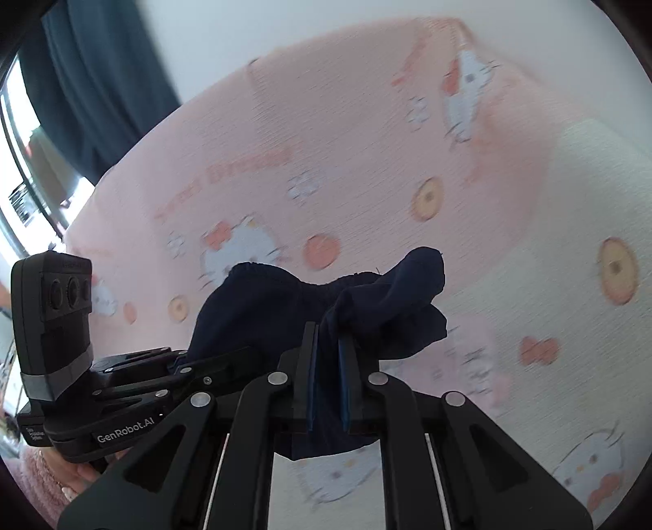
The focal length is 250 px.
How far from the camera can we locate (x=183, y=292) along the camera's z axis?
545 mm

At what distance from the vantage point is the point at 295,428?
0.233 ft

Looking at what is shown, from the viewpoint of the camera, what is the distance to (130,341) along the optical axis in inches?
23.79

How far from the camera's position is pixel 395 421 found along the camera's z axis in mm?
62

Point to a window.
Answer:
(24, 171)

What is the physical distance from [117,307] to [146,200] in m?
0.379

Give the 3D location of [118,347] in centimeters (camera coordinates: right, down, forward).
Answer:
(-70.4, 26.2, 61.3)

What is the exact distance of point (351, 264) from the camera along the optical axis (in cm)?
47.4

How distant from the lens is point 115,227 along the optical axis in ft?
1.724

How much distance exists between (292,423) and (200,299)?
546mm

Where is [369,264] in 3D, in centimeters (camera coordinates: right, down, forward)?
(8.2, -1.2, 46.1)

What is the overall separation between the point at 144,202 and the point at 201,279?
25.7cm

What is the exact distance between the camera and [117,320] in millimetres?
605

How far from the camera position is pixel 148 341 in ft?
1.901

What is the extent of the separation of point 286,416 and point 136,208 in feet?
2.213
